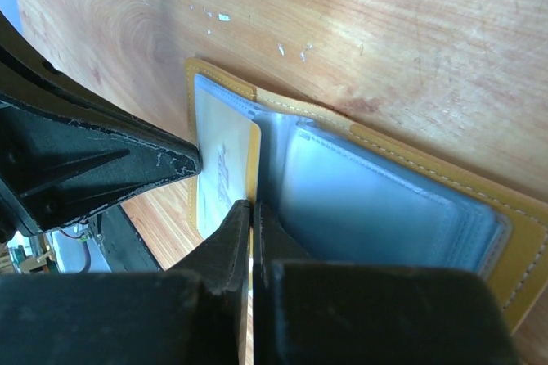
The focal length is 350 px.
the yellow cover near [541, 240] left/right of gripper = right
